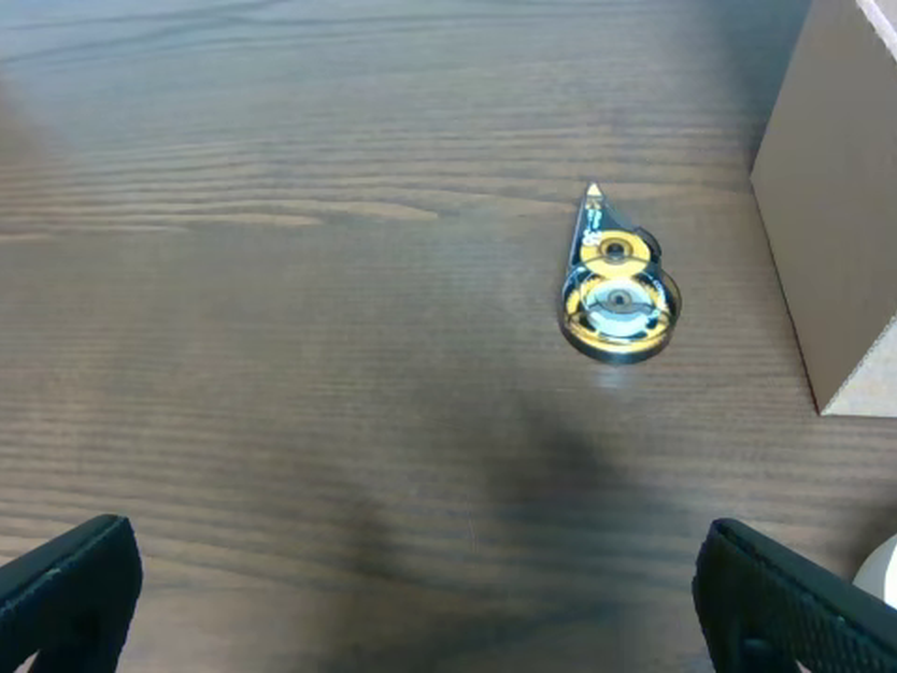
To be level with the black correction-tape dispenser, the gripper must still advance 15.8cm.
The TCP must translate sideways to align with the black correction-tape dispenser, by 8.5cm to the right.
